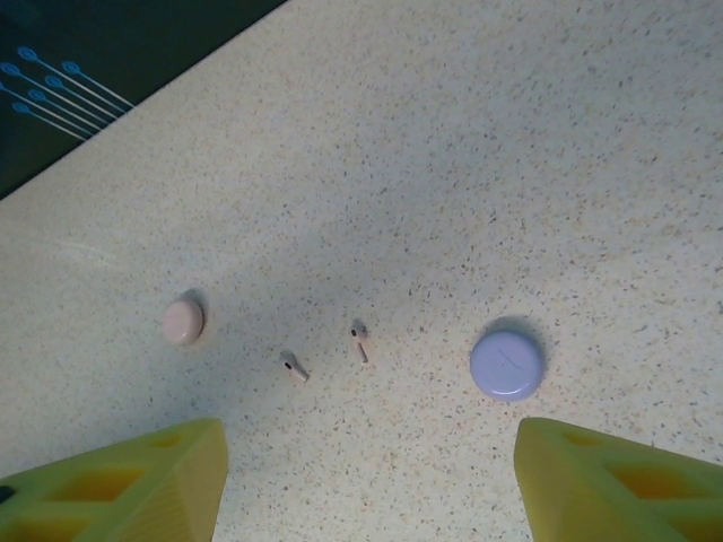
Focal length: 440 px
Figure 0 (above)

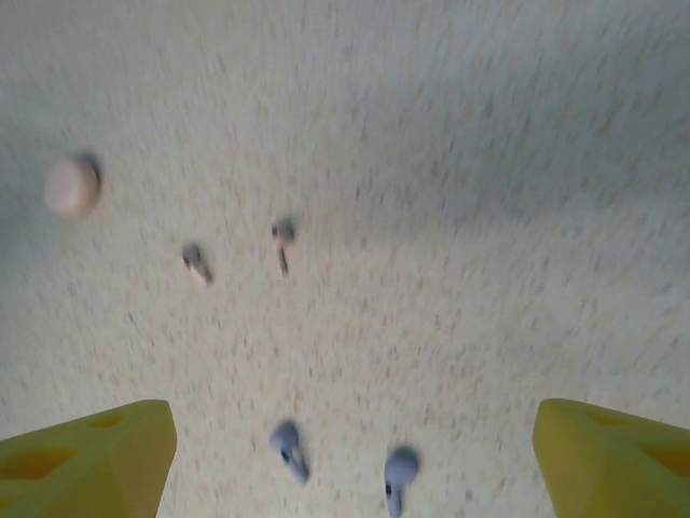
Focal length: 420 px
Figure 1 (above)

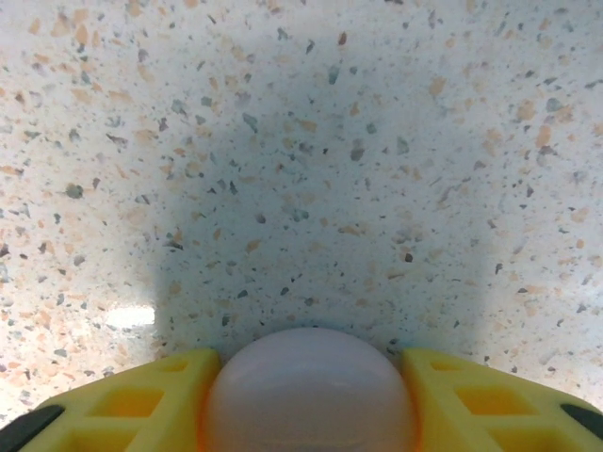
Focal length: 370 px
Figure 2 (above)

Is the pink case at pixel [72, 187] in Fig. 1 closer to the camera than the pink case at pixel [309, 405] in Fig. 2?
no
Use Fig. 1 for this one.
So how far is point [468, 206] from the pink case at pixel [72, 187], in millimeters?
304 mm
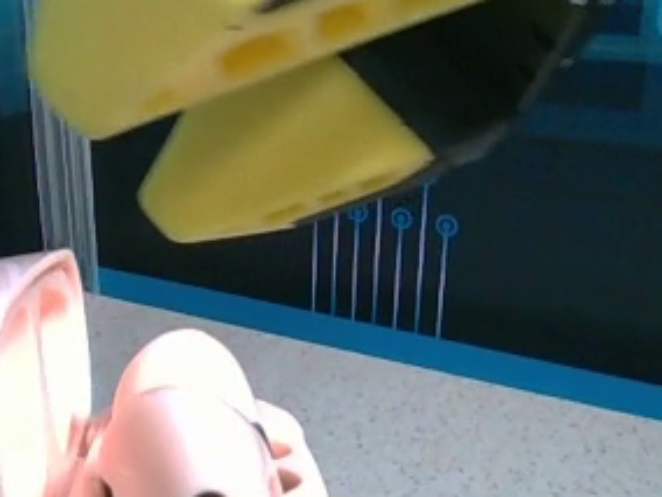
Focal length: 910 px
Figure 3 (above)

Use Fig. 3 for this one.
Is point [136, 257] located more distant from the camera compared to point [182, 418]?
yes
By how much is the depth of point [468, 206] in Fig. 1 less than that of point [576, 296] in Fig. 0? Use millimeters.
71 mm
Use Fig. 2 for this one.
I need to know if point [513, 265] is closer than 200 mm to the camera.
yes
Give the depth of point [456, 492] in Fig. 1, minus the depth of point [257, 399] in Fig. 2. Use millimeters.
138 mm
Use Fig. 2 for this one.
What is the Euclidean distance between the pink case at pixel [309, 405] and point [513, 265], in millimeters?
57 mm
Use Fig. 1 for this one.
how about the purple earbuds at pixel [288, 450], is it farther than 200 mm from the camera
yes
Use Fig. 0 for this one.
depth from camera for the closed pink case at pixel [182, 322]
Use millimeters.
451 mm
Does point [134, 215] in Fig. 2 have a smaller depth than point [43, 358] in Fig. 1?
yes
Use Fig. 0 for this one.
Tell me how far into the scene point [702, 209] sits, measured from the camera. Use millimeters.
280 mm
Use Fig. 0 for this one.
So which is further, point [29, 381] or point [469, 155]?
point [29, 381]
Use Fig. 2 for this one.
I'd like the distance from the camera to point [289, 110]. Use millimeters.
77 mm
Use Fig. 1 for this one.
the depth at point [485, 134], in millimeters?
235 mm
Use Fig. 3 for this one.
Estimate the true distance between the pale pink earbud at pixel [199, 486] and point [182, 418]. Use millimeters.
5 mm
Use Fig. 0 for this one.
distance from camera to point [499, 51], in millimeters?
370 mm
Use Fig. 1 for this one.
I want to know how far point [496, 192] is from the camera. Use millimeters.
227 mm
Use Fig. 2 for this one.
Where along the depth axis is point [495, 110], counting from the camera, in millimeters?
78 mm
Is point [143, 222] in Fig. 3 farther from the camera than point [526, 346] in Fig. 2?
yes
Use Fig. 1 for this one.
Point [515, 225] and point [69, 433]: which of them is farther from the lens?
point [515, 225]
